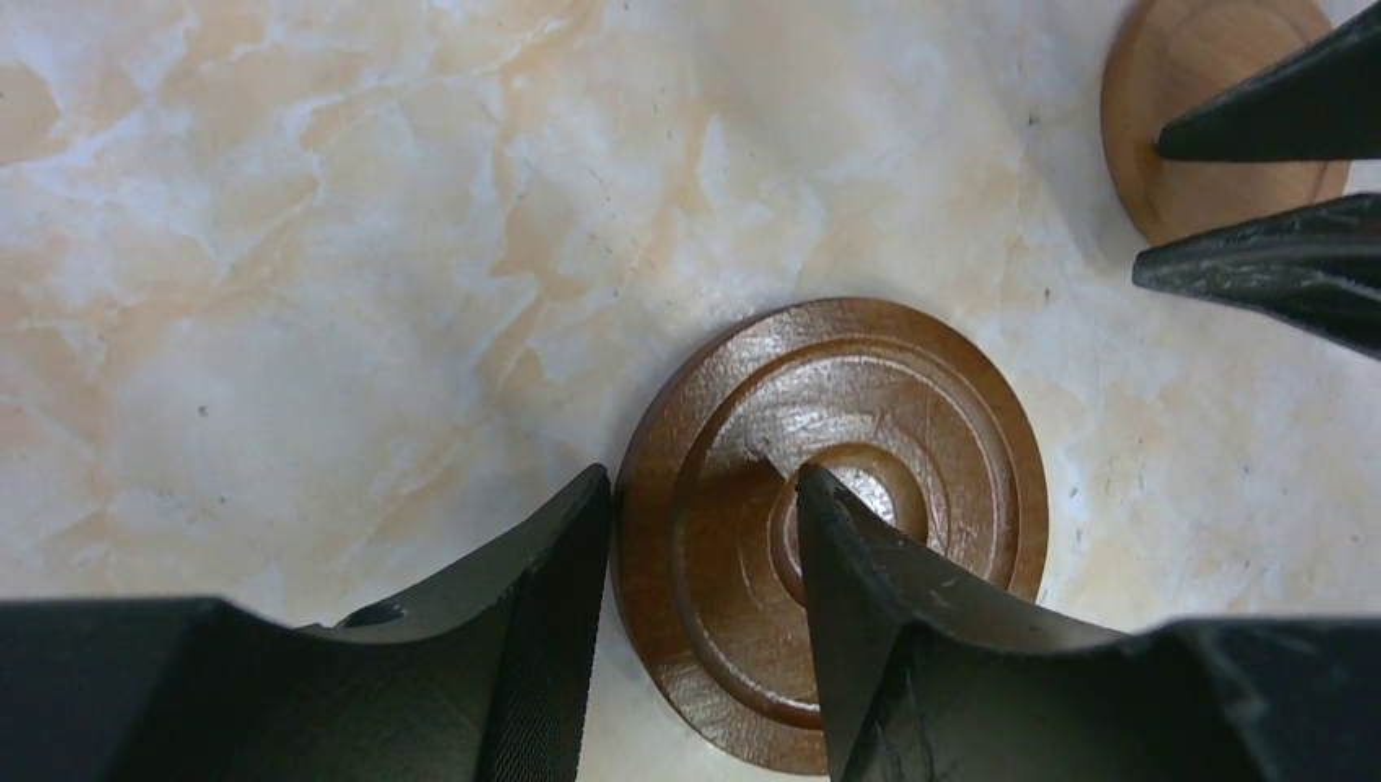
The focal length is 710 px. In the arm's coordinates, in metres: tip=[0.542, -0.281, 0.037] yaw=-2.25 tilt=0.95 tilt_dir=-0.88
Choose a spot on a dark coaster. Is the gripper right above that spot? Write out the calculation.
Dark coaster: pixel (911, 408)
Going straight down, the gripper lands at: (699, 481)
Error right in the picture ≈ 0.051 m
Error up in the picture ≈ 0.016 m
Picture right, in the arm's axes = (cos(yaw), sin(yaw)) = (cos(-2.25), sin(-2.25)) = (-0.628, -0.778)
Picture up, in the arm's axes = (-sin(yaw), cos(yaw)) = (0.778, -0.628)
Move = error right * picture right + error up * picture up = 0.051 * (-0.628, -0.778) + 0.016 * (0.778, -0.628) = (-0.020, -0.050) m
New position = tip + move = (0.542, -0.281) + (-0.020, -0.050) = (0.522, -0.331) m
Length of the move = sqrt((-0.020)^2 + (-0.050)^2) = 0.054 m
Lined up (within 0.02 m)? 0.054 >= 0.02, so no
